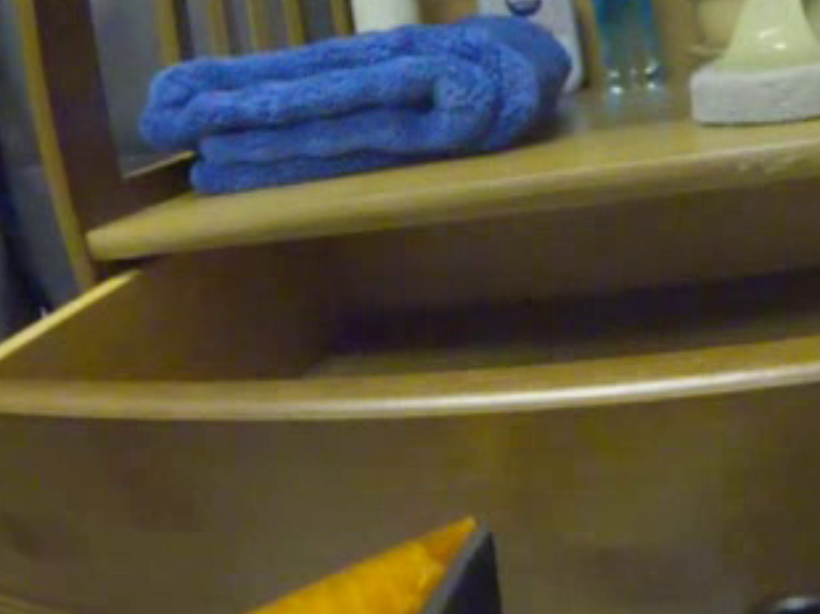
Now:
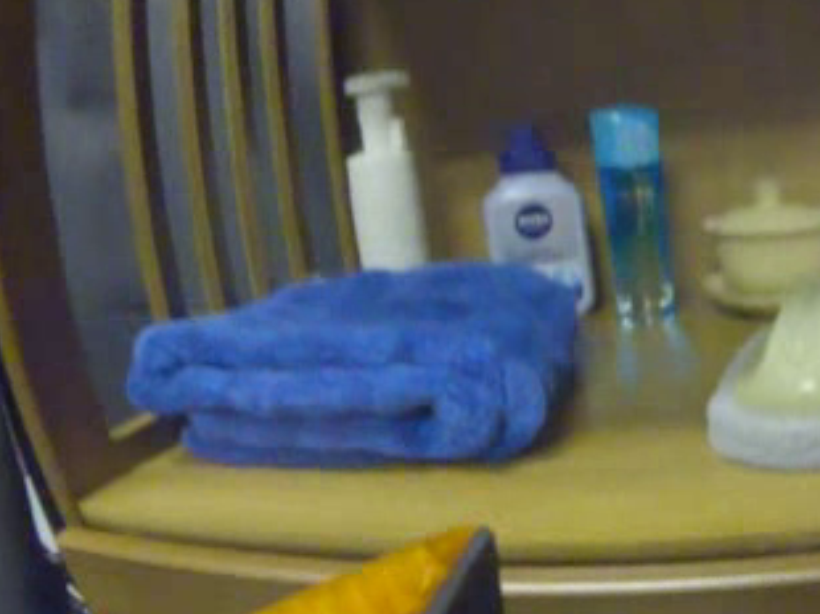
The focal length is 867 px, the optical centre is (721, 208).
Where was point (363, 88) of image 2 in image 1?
out of view
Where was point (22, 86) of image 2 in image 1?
out of view
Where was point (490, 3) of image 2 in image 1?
out of view
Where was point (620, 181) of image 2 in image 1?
out of view
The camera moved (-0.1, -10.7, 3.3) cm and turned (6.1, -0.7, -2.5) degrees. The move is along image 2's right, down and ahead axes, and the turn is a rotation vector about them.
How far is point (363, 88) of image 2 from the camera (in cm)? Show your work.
Match in image 1: out of view, so can't triangulate
Depth ≈ 49.9 cm
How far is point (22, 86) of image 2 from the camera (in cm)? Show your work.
Match in image 1: out of view, so can't triangulate
Depth ≈ 25.7 cm
